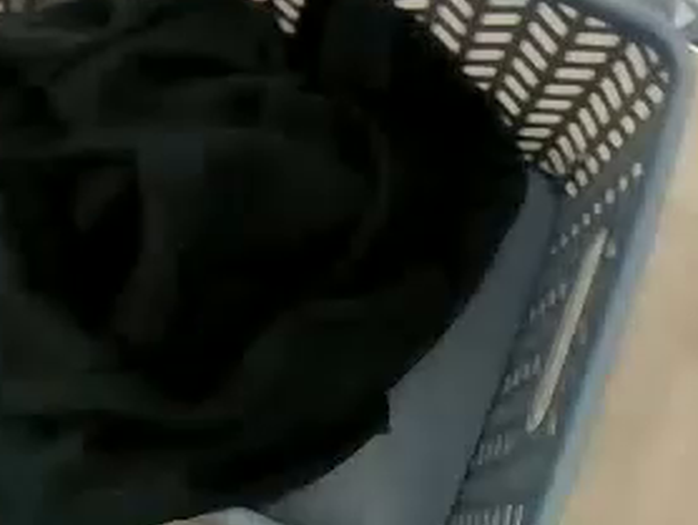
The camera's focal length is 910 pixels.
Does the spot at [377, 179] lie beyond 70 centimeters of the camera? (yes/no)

No.

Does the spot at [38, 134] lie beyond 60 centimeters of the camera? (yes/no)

No.

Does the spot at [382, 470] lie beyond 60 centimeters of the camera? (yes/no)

No.

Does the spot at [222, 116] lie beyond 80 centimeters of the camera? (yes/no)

No.

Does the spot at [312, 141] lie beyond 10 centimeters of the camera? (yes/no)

Yes.

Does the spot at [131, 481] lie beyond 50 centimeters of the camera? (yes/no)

No.

